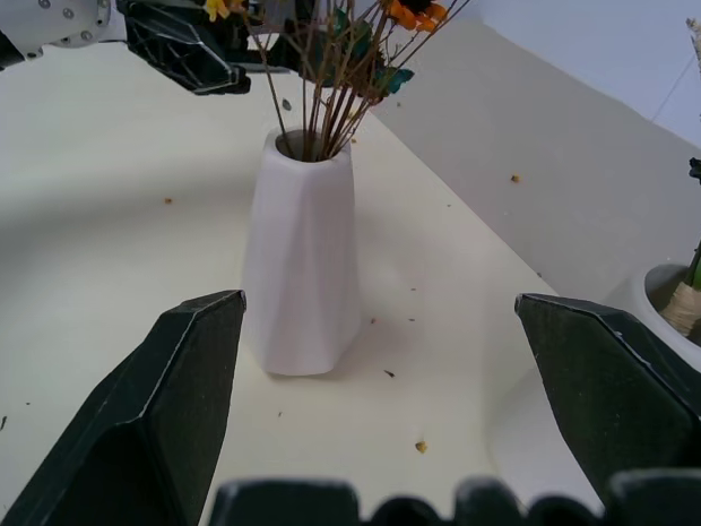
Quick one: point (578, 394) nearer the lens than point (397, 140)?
yes
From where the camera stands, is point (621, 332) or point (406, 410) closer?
point (621, 332)
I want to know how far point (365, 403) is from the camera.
27.7 centimeters
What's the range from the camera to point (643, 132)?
62.0 centimeters
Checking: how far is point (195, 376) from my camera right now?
7.1 centimeters
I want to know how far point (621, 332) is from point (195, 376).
6.9 centimeters
